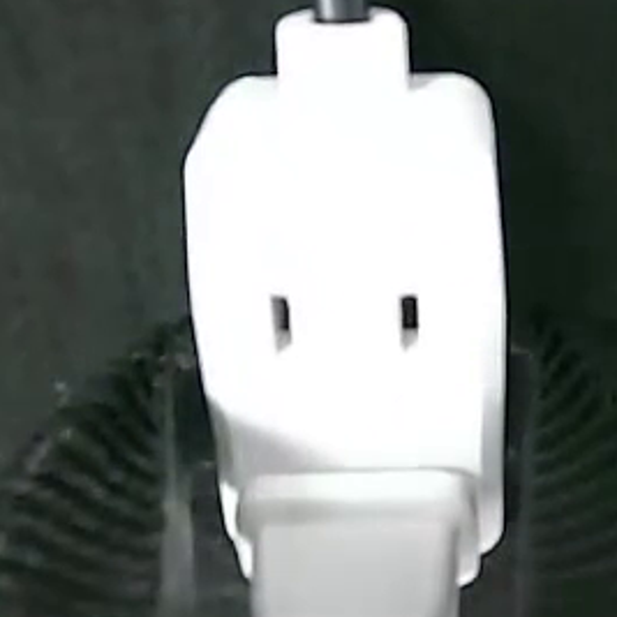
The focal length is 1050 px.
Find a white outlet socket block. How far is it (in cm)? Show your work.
Position in the image: (343, 190)
Endpoints: (328, 26), (361, 469)
Size in pixels = sqrt((361 - 328)**2 + (469 - 26)**2) = 444 px
Physical size ~ 4.4 cm
Distance from the camera = focal length * physical size / size in pixels = 1050 * 4.4 / 444 = 10.4 cm
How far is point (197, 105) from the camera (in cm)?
11.3
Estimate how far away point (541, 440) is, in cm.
10.2
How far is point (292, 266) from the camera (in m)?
0.10
